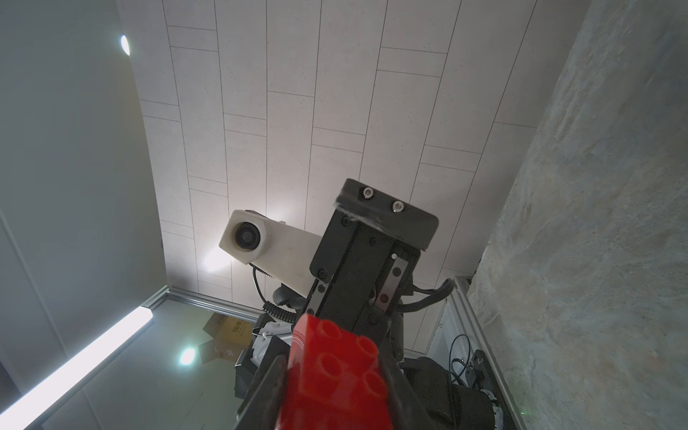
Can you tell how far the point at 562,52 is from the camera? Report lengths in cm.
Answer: about 43.3cm
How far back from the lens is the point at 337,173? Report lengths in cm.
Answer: about 61.2cm
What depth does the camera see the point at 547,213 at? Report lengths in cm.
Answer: about 35.9cm
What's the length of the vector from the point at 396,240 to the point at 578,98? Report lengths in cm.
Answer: about 39.0cm
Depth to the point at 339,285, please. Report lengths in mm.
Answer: about 164mm
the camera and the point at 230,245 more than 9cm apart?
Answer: yep
